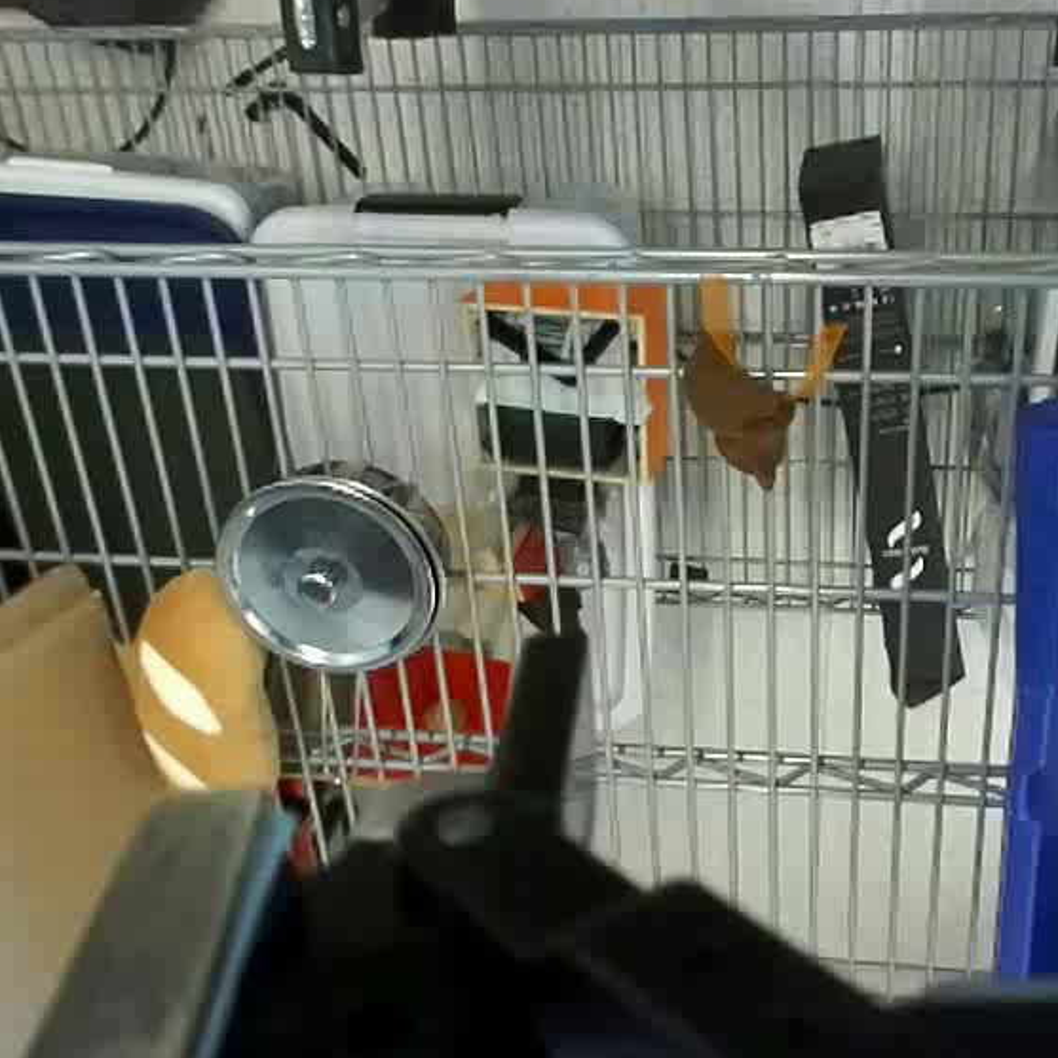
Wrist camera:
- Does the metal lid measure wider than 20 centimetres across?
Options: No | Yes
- No
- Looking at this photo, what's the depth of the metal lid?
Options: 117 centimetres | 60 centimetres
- 60 centimetres
